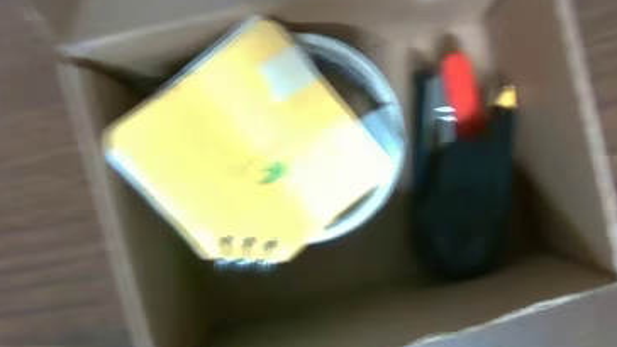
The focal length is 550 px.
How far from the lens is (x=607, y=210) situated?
0.203 m

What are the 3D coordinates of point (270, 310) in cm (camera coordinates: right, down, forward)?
(-2.1, 7.7, 30.8)

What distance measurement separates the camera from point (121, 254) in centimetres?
20.7

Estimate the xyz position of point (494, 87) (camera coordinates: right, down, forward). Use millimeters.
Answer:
(103, -48, 300)

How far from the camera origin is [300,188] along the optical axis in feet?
0.677

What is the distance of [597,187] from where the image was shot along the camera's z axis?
20.5 cm

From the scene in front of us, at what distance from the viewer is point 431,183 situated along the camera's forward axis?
0.281 m

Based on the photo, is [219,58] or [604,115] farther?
[604,115]

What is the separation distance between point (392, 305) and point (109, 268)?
0.530 feet

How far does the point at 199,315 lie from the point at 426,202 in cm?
13.0

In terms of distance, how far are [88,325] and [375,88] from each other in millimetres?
213

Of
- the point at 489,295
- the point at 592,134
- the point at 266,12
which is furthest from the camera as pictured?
the point at 489,295

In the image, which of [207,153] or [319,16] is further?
[319,16]

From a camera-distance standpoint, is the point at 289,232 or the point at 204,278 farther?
the point at 204,278

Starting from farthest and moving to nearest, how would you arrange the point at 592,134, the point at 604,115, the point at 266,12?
the point at 604,115 → the point at 266,12 → the point at 592,134

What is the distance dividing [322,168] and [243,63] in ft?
0.162

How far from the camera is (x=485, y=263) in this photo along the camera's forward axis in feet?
0.899

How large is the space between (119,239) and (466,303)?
0.149m

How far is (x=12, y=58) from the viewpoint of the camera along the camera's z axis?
1.057 feet

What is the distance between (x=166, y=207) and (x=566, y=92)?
0.532 feet

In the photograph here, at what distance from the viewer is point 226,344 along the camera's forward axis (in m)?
0.271

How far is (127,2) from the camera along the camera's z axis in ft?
0.779

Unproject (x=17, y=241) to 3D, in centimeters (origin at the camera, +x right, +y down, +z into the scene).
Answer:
(-16.4, 3.9, 32.2)
